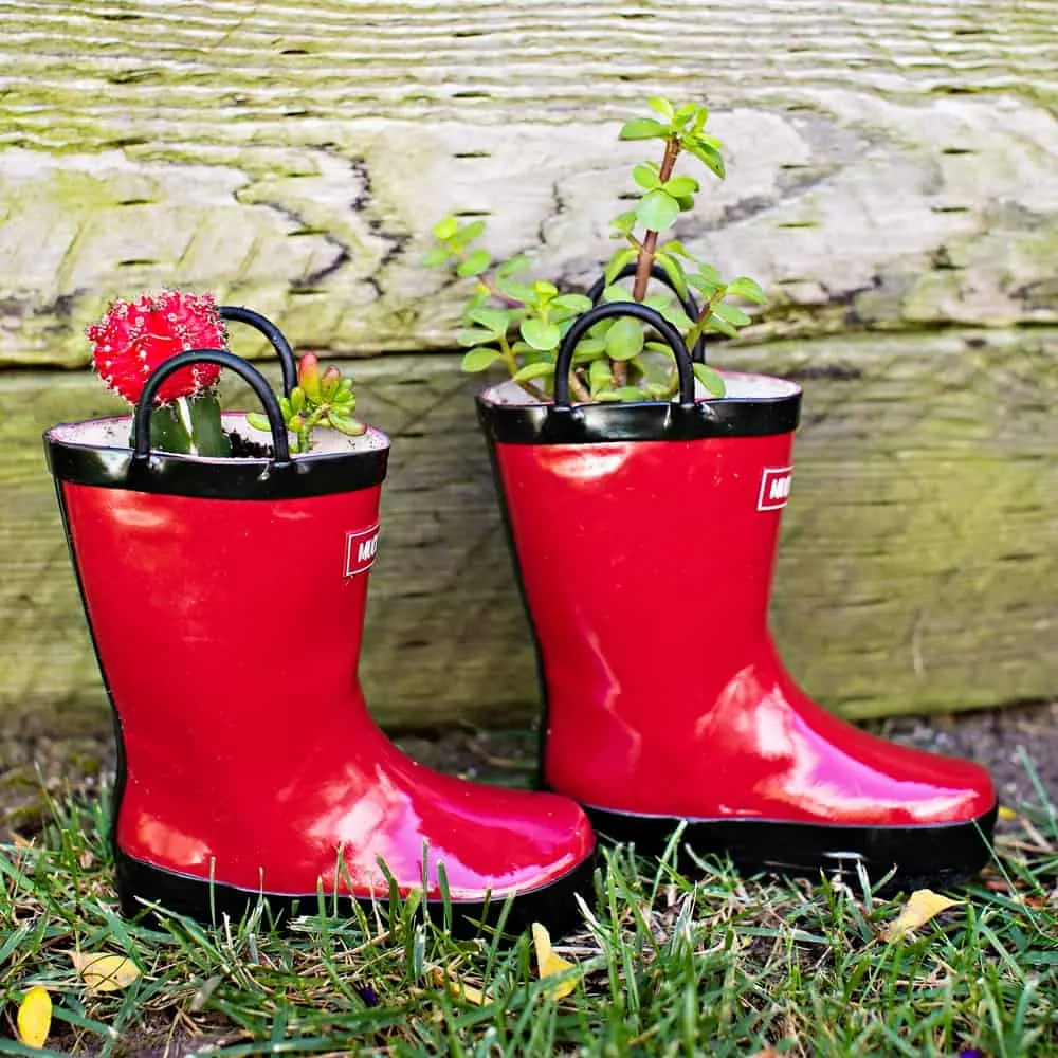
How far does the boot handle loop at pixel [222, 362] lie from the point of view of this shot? About 64.6 cm.
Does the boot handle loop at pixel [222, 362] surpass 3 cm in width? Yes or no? Yes.
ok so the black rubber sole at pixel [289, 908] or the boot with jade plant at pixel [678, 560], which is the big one The boot with jade plant.
